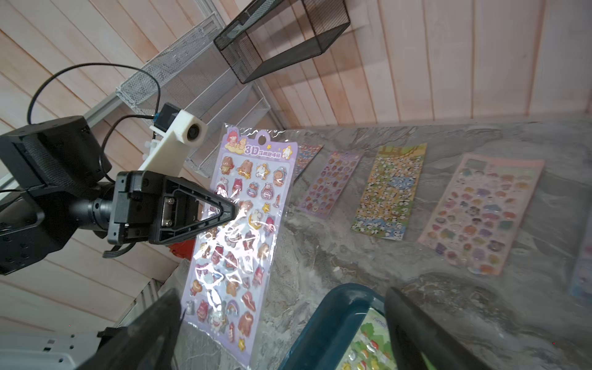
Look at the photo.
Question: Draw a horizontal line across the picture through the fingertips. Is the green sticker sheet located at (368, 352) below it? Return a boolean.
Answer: True.

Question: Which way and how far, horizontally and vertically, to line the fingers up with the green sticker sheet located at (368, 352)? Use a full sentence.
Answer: The lateral and vertical move bringing the gripper in line with the green sticker sheet located at (368, 352) is 112 millimetres right and 223 millimetres down.

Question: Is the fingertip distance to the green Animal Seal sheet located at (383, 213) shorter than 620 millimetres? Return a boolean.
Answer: True

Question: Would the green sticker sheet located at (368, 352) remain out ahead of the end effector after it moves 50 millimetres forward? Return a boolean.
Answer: True

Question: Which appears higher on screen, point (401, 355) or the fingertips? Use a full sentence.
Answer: The fingertips are higher in the picture.

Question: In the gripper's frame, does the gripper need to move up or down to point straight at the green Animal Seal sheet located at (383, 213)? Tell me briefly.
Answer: Move the gripper down.

